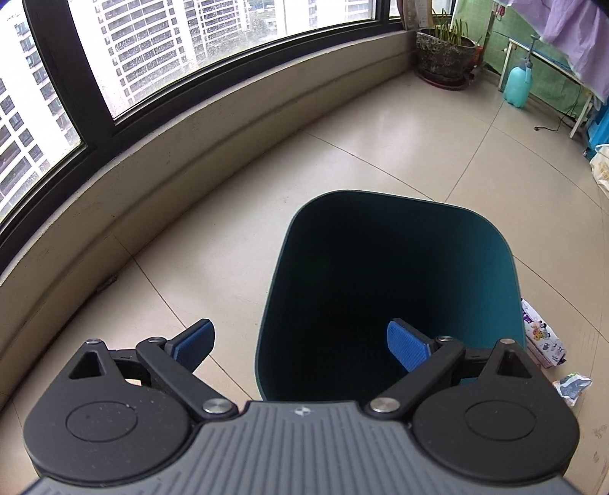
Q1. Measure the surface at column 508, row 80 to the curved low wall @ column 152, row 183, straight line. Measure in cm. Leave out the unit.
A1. 174.7

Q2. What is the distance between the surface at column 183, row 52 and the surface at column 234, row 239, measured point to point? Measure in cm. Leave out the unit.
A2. 49.6

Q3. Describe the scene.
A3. A dark teal open bin stands on a pale floor beside a low curved wall with windows, and high-rise buildings are visible outside. Crumpled wrappers lie to the right of the bin, and a potted plant and a light teal bottle are farther back. Grey gripper jaws with blue pads are in the foreground.

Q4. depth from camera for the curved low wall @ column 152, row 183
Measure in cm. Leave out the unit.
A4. 58.6

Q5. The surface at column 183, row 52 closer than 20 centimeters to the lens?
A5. nope

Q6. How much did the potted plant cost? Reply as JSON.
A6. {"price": null, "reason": "can't tell from the photo"}

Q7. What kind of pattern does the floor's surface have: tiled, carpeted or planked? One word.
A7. Tiled

